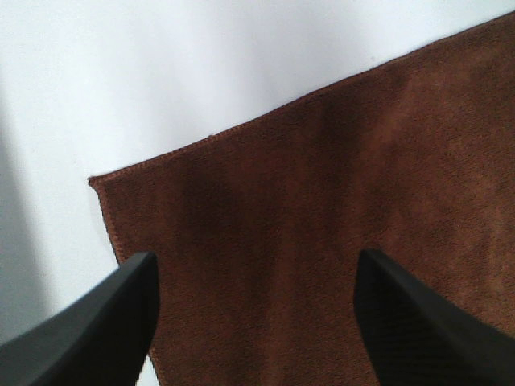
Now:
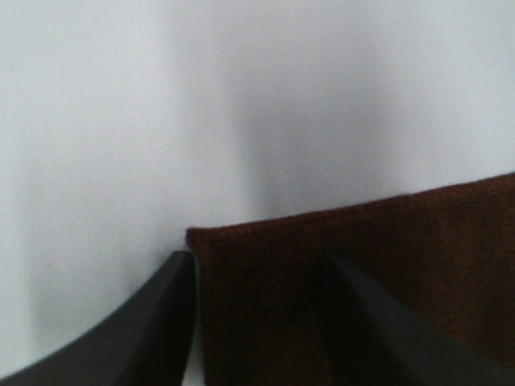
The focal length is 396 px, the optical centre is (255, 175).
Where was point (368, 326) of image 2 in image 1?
on the gripper
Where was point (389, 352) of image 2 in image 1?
on the gripper
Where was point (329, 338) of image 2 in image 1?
on the gripper
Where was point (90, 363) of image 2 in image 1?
on the gripper
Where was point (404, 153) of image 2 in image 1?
[271, 78]
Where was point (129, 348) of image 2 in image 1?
on the gripper
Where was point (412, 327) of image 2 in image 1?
on the gripper
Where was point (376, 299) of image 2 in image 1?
on the gripper
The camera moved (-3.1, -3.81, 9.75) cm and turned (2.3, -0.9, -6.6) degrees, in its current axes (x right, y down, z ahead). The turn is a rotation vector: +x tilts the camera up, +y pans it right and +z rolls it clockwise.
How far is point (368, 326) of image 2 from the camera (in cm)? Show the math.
In image 1: it moves with the camera, so can't triangulate
Depth ≈ 8.3 cm
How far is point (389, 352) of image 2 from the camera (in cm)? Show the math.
In image 1: it moves with the camera, so can't triangulate
Depth ≈ 7.1 cm
